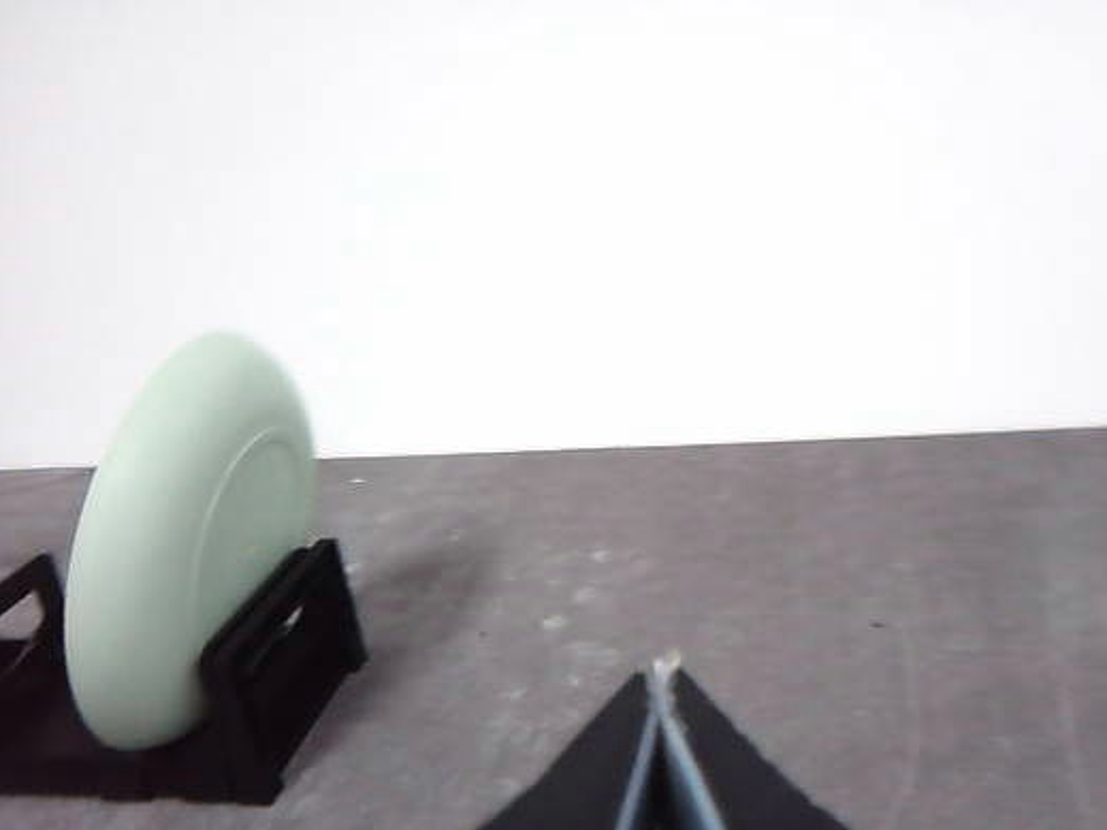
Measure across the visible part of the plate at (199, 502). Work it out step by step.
Physical size ≈ 17.1 cm
Edges: (79, 713), (279, 368)
Size in the image = √((279 - 79)² + (713 - 368)²) = 399 px
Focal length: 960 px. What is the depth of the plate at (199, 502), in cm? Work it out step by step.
Distance = focal length × physical size / size in the image = 960 × 17.1 / 399 = 41.1 cm
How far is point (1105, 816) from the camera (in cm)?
39.5
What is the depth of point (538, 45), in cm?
68.3
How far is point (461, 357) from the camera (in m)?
0.79
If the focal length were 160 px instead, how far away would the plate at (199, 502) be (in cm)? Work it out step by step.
Distance = focal length × physical size / size in the image = 160 × 17.1 / 399 = 6.9 cm
